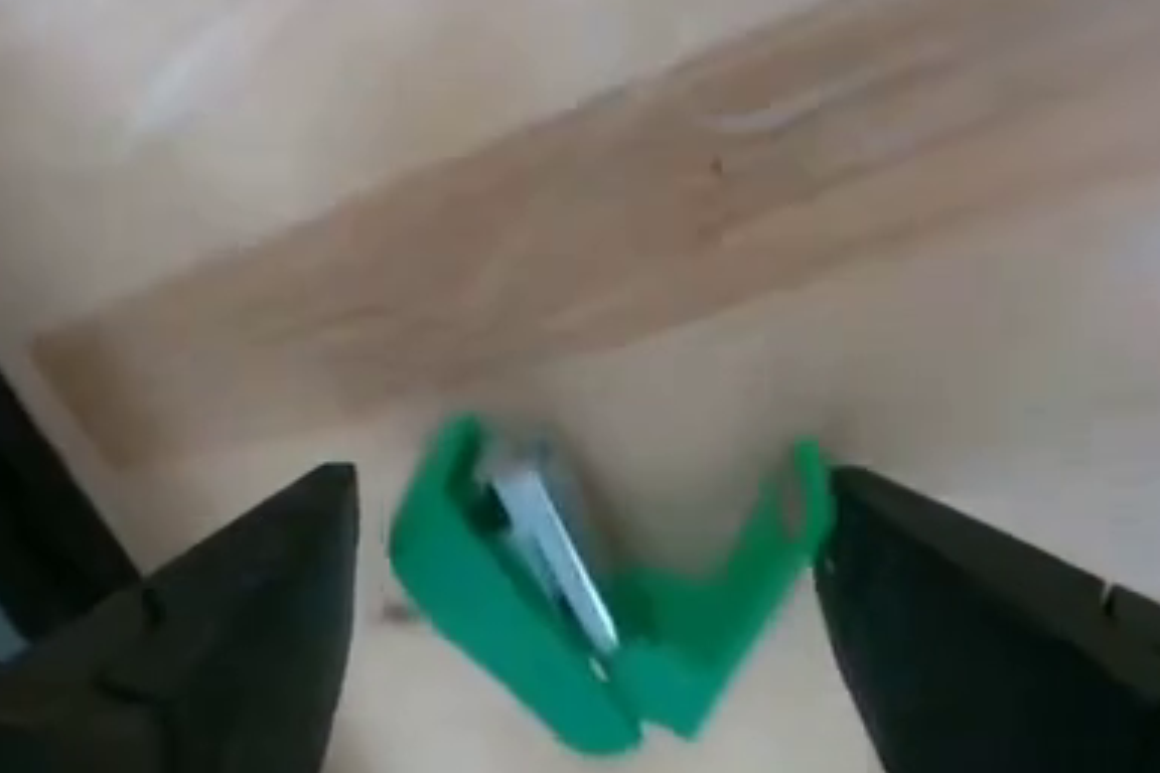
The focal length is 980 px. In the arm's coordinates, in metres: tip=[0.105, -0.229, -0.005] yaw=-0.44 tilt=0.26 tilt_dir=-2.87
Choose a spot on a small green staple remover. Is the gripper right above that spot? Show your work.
Small green staple remover: at (590, 593)
Going straight down, the gripper lands at: (578, 496)
Gap right in the picture ≈ 0.002 m
Gap up in the picture ≈ -0.009 m
Picture right, in the arm's axes = (cos(yaw), sin(yaw)) = (cos(-0.44), sin(-0.44)) = (0.905, -0.426)
Picture up, in the arm's axes = (-sin(yaw), cos(yaw)) = (0.426, 0.905)
Move = gap right · picture right + gap up · picture up = 0.002 · (0.905, -0.426) + (-0.009) · (0.426, 0.905) = (-0.002, -0.009) m
Goal = tip + move = (0.105, -0.229) + (-0.002, -0.009) = (0.103, -0.238) m
Distance to move = √((-0.002)² + (-0.009)²) = 0.009 m
Lined up (within 0.02 m)? 0.009 < 0.02, so yes
